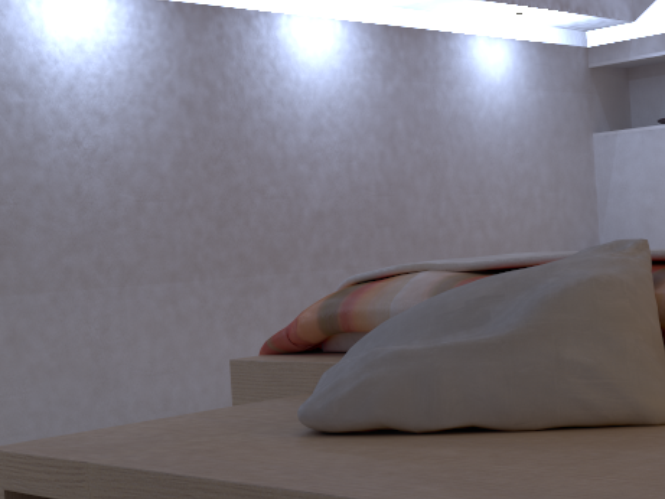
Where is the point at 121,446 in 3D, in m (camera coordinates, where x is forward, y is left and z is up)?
(1.70, 0.28, -0.26)

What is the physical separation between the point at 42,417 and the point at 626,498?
7.95 ft

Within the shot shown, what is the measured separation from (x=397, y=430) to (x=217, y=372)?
2.16 meters

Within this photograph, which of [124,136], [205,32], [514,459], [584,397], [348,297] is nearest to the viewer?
[514,459]

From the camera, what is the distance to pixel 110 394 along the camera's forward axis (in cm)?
353

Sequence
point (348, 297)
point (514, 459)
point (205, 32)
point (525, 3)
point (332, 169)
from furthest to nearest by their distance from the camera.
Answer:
point (525, 3) > point (332, 169) > point (205, 32) > point (348, 297) > point (514, 459)

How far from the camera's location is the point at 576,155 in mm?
5227

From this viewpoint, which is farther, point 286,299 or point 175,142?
point 286,299

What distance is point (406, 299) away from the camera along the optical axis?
218 centimetres

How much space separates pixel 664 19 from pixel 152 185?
2400 mm

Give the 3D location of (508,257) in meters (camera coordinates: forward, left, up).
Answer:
(2.33, -0.32, -0.01)

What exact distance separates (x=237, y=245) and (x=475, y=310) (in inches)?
84.9

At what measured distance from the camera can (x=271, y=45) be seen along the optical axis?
159 inches

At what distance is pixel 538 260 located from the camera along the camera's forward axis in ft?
7.08

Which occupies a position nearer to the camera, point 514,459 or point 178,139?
point 514,459

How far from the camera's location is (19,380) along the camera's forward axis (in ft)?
10.9

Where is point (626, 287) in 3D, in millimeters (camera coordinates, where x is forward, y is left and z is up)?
(1740, -394, -51)

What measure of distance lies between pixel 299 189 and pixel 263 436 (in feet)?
7.94

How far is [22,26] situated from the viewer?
3380 millimetres

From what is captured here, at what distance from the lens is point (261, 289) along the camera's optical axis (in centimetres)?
396

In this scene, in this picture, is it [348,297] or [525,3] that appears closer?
[348,297]

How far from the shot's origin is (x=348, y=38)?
14.1ft

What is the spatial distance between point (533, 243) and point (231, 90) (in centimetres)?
160
